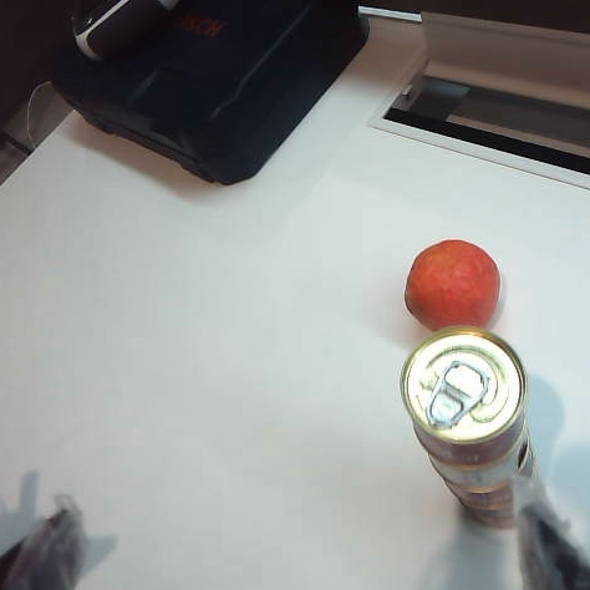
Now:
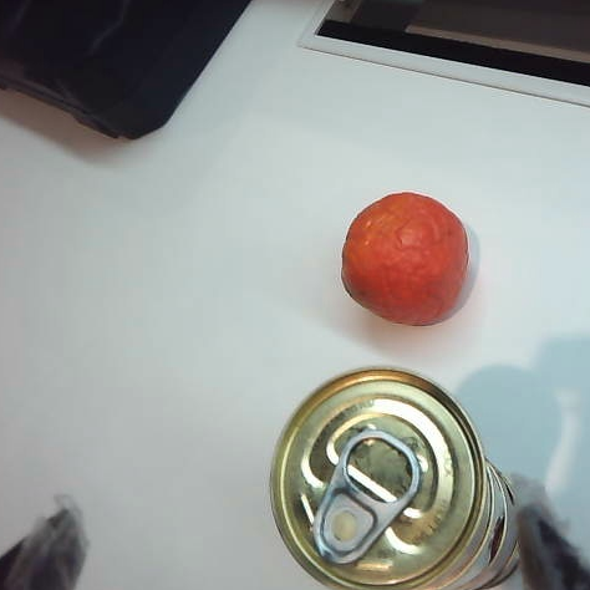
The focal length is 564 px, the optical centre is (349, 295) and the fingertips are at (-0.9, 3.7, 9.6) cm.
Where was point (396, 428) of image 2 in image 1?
[475, 361]
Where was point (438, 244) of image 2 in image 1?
[481, 277]
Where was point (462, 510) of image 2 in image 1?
[510, 406]
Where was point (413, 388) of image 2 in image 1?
[487, 341]
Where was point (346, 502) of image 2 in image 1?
[445, 397]
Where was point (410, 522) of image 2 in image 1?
[480, 411]
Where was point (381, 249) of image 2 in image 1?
[439, 277]
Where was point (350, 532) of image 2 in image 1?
[447, 413]
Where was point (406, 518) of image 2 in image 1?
[478, 408]
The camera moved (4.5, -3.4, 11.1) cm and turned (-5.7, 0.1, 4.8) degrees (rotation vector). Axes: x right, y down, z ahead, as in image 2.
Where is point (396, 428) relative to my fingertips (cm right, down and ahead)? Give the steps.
Same point in image 1: (475, 361)
Lens distortion: small
With the camera's turn undone = (475, 361) rotated by (5.7, -0.1, -4.8) degrees = (476, 294)
Disparity in y = 294 - 428 = -134 px
Pixels from centre = 294 - 295 = -1 px
Depth = (focal length · move down - pixels from centre · move ahead) / disparity = (564 · (-3.4) - (-1) · 11.1) / (-134) = (-1917.6 - (-11.1)) / (-134) = -1906.5 / (-134) = 14.2 cm
Right of the camera = (x - centre x) · depth / focal length = (396 - 349) · 14.2 / 564 = 1.2 cm
Down from the camera = (y - centre y) · depth / focal length = (428 - 295) · 14.2 / 564 = 3.3 cm
Offset = (right, down, depth) - fingertips = (1.2, 3.3, 14.2) - (-0.9, 3.7, 9.6) = (2.1, -0.4, 4.6) cm
Would closing now pinch that exact spot? no
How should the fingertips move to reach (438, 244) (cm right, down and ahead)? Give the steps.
Same point in image 1: (481, 277)
Lens distortion: small
With the camera's turn undone = (481, 277) rotated by (5.7, -0.1, -4.8) degrees = (477, 209)
Disparity in x = 477 - 438 = 39 px
Pixels from centre = 477 - 349 = 128 px
Depth = (focal length · move right - pixels from centre · move ahead) / disparity = (564 · 4.5 - 128 · 11.1) / 39 = (2538 - 1420.8) / 39 = 1117.2 / 39 = 28.6 cm
Right of the camera = (x - centre x) · depth / focal length = (438 - 349) · 28.6 / 564 = 4.5 cm
Down from the camera = (y - centre y) · depth / focal length = (244 - 295) · 28.6 / 564 = -2.6 cm
Offset = (right, down, depth) - fingertips = (4.5, -2.6, 28.6) - (-0.9, 3.7, 9.6) = (5.4, -6.3, 19.0) cm
Would closing now pinch that exact spot? no
